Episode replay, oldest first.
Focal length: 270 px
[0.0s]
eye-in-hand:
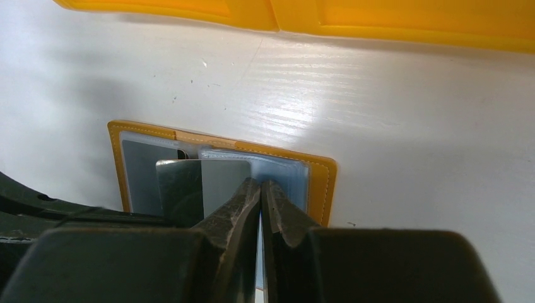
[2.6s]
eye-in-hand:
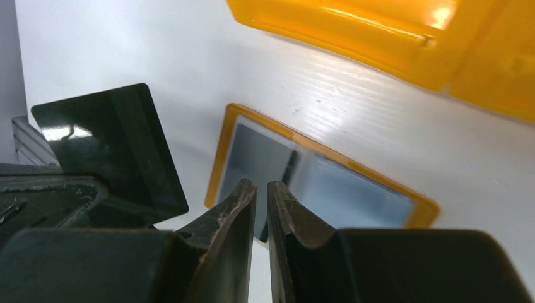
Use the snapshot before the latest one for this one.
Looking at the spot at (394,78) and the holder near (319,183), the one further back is the holder near (319,183).
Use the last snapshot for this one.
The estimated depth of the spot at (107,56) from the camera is 29.2 cm.
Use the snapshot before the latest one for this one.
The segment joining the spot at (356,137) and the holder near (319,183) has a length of 3.1 cm.
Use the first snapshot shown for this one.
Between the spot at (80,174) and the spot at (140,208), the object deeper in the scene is the spot at (80,174).
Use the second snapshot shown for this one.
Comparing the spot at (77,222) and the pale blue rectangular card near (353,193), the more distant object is the pale blue rectangular card near (353,193).
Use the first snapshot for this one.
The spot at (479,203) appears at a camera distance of 11.7 cm.
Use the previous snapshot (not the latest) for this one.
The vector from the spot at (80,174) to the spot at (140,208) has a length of 8.2 cm.
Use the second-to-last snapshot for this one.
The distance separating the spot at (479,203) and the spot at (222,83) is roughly 13.6 cm.
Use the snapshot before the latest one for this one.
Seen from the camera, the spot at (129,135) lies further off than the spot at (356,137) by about 6.0 cm.
